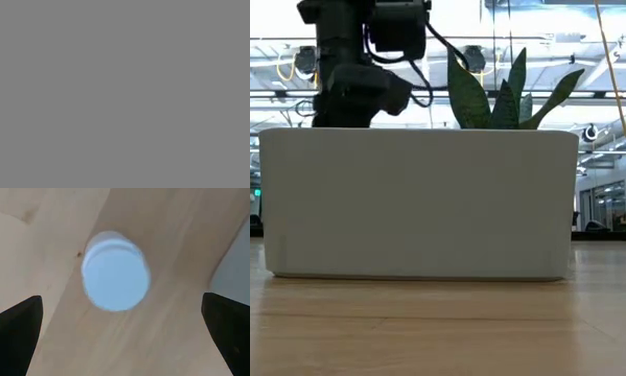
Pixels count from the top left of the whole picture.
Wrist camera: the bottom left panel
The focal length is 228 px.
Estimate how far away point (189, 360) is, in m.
0.214
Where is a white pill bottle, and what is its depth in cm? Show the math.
Position in the image: (116, 270)
Edge pixels: (81, 270), (149, 270)
Size in pixels = 149 - 81 = 68 px
Physical size ≈ 3.7 cm
Depth = focal length · physical size / size in pixels = 228 · 3.7 / 68 = 12.4 cm
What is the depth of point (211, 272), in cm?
19.6
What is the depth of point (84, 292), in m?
0.198
